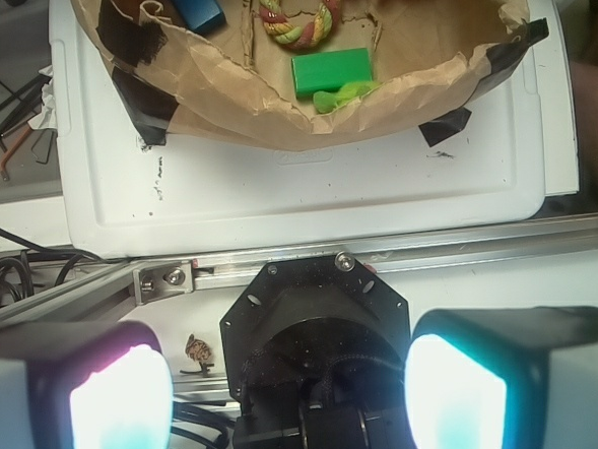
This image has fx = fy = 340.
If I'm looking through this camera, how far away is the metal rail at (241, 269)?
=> 29.7 centimeters
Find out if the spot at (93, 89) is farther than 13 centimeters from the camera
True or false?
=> True
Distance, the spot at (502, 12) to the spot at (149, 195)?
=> 27.9 centimeters
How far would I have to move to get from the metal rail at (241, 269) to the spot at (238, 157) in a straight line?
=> 9.8 centimeters
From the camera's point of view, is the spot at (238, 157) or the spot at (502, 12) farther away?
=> The spot at (238, 157)
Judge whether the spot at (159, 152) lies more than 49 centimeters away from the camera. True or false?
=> False
